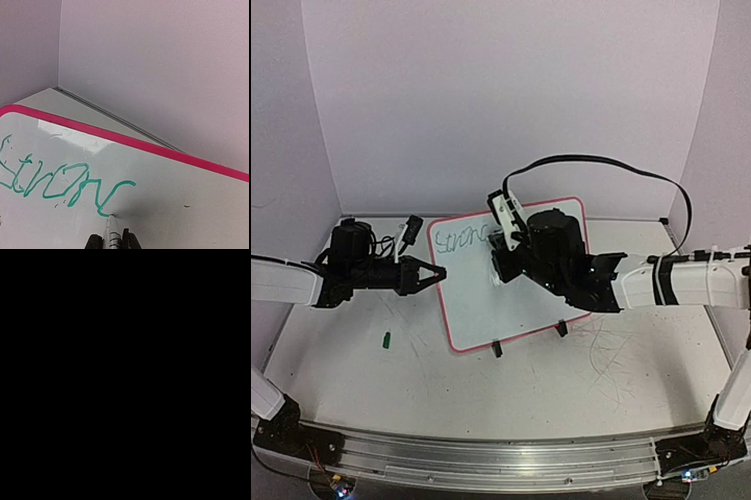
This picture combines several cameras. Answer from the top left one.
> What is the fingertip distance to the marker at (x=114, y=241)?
0.015 m
